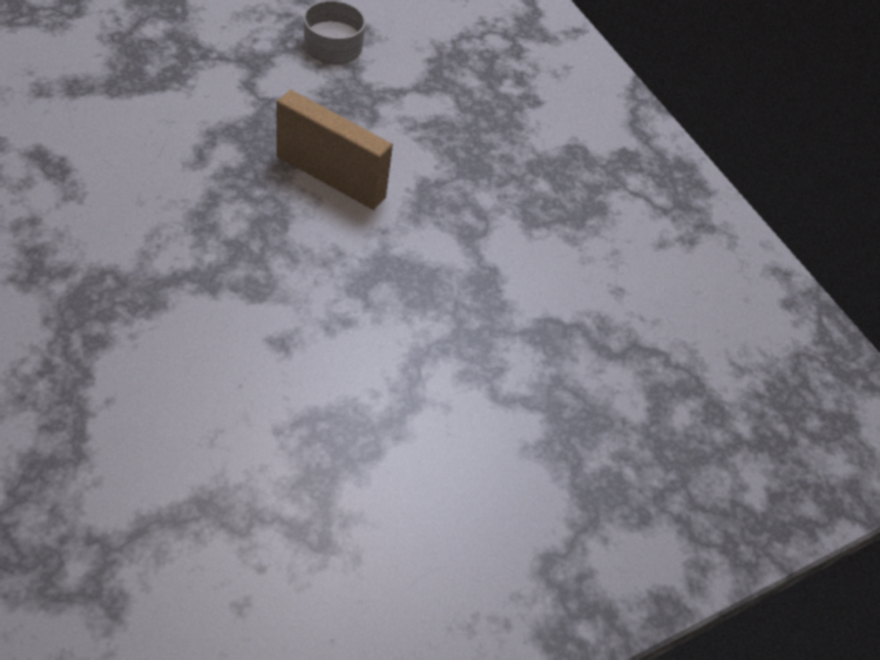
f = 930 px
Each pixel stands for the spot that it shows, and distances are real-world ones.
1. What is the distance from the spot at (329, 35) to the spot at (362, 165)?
15.7 cm
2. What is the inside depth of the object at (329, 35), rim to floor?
1.6 cm
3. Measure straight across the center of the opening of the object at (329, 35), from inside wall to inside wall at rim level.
4.0 cm
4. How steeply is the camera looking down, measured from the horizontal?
53°
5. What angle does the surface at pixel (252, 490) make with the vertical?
90°
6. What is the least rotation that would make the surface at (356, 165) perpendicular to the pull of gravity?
90°
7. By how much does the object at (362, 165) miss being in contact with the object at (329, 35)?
8.5 cm
